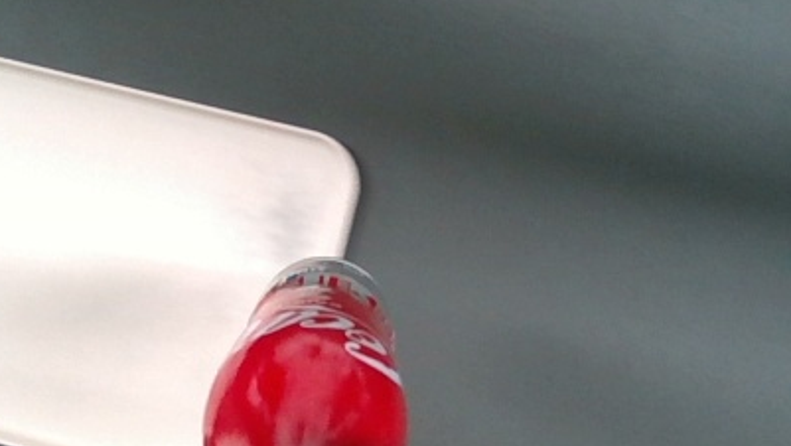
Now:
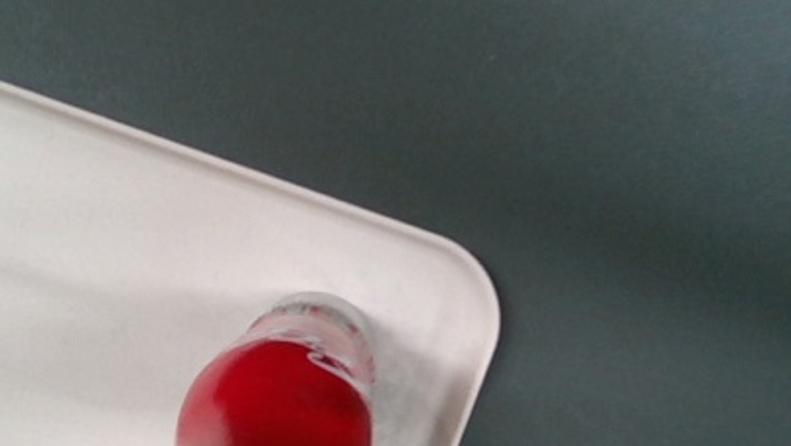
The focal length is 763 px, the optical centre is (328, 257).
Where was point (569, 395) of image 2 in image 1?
[412, 229]
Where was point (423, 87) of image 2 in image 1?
[307, 55]
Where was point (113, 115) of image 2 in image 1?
[129, 89]
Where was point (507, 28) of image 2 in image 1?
[353, 14]
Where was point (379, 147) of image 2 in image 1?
[285, 92]
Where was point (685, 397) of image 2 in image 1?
[482, 224]
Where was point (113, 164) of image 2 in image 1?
[131, 118]
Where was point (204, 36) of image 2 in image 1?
[177, 37]
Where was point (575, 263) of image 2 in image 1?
[407, 150]
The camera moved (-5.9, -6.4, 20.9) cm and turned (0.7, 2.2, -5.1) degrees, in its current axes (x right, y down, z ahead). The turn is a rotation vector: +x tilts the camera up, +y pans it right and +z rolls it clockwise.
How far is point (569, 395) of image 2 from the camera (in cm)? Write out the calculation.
Match in image 1: (412, 229)
Lens distortion: small
Corrected for the turn = (412, 229) rotated by (-0.7, -2.2, 5.1) degrees = (384, 245)
Shift in x = 384 − 569 = -185 px
Pixels from centre = 384 − 328 = 56 px
Depth = (focal length × move right − pixels from centre × move ahead) / shift = (763 × (-5.9) − 56 × 20.9) / (-185) = (-4501.7 − 1170.4) / (-185) = -5672.1 / (-185) = 30.7 cm
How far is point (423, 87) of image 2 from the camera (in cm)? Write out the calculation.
Match in image 1: (307, 55)
Lens distortion: small
Corrected for the turn = (307, 55) rotated by (-0.7, -2.2, 5.1) degrees = (295, 62)
Shift in x = 295 − 423 = -128 px
Pixels from centre = 295 − 328 = -33 px
Depth = (focal length × move right − pixels from centre × move ahead) / shift = (763 × (-5.9) − (-33) × 20.9) / (-128) = (-4501.7 − (-689.7)) / (-128) = -3812 / (-128) = 29.8 cm
